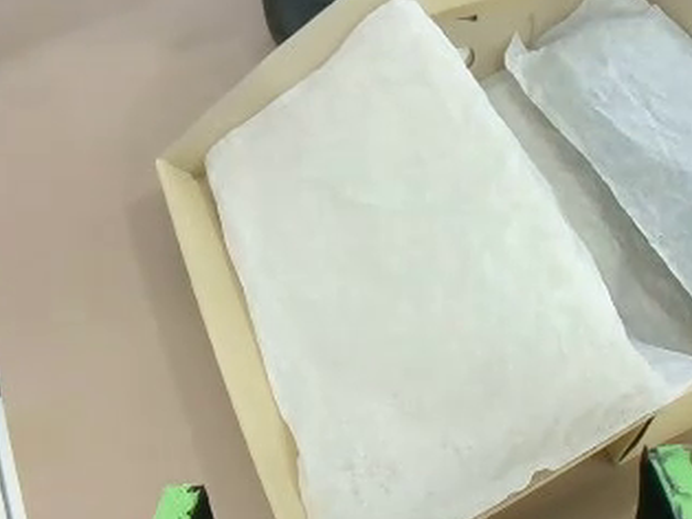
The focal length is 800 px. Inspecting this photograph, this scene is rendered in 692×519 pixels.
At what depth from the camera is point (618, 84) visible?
51.0cm

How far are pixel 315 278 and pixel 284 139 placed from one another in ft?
0.358

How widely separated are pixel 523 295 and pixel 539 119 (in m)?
0.236

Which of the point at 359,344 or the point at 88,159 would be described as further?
the point at 88,159

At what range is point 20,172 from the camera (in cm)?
64.2

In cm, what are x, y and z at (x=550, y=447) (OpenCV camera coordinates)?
(10.2, 9.5, 38.6)

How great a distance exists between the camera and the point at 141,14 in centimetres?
72.6

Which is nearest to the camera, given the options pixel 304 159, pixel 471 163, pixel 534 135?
pixel 471 163

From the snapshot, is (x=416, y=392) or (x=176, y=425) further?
(x=176, y=425)

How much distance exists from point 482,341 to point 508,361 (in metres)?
0.020

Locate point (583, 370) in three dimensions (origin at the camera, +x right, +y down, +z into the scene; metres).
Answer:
(0.118, 0.056, 0.385)

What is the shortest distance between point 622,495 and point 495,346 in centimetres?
13.9

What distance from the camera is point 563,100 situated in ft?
1.740

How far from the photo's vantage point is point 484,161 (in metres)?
0.455

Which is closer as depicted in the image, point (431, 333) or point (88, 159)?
point (431, 333)

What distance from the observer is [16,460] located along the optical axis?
1.678 feet

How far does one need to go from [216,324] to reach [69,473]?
0.146 m

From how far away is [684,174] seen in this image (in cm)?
47.9

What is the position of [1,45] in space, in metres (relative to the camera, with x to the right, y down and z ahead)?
(-0.350, -0.212, 0.733)

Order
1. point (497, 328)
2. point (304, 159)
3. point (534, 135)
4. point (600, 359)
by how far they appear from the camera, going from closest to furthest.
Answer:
point (600, 359) → point (497, 328) → point (304, 159) → point (534, 135)

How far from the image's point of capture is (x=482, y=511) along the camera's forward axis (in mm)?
385

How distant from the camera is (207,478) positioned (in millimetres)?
494

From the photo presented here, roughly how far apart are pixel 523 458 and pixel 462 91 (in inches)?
8.78
